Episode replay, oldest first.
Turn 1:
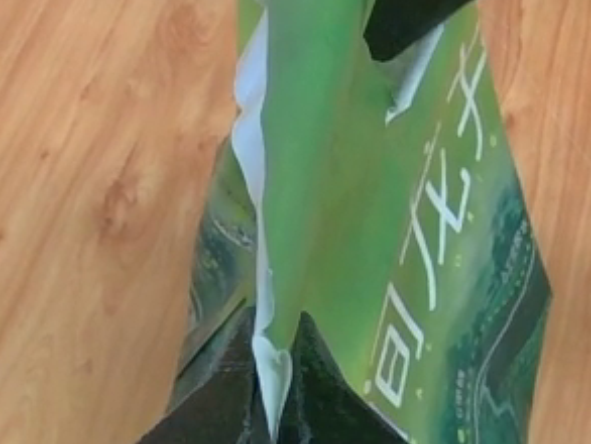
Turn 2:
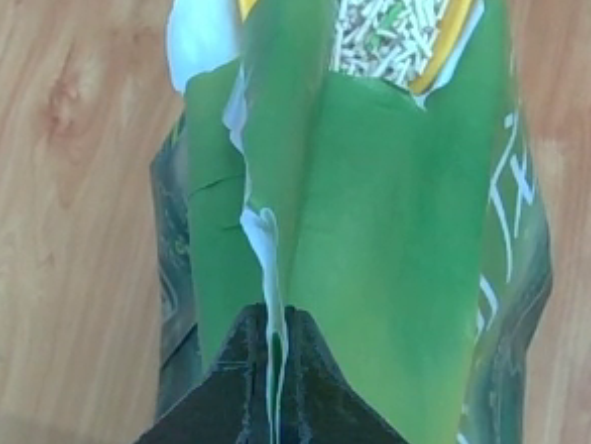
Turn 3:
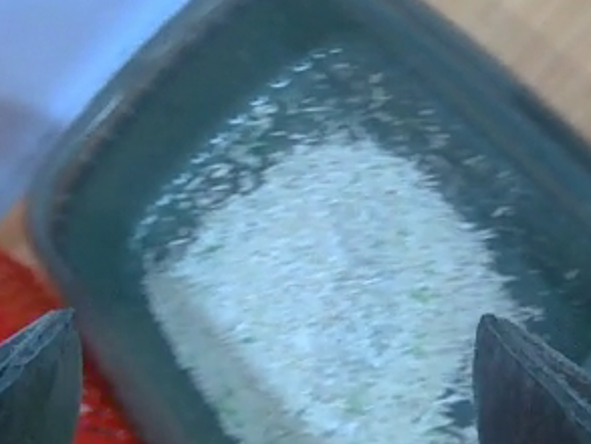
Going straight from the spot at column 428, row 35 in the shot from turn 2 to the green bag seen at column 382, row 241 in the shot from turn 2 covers 5.4 cm.
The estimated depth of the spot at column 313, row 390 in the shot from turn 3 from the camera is 49.5 cm.
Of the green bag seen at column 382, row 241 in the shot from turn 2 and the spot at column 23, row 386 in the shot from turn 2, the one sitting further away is the spot at column 23, row 386 in the shot from turn 2.
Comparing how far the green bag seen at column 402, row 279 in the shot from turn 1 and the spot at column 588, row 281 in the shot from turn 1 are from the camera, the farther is the spot at column 588, row 281 in the shot from turn 1.
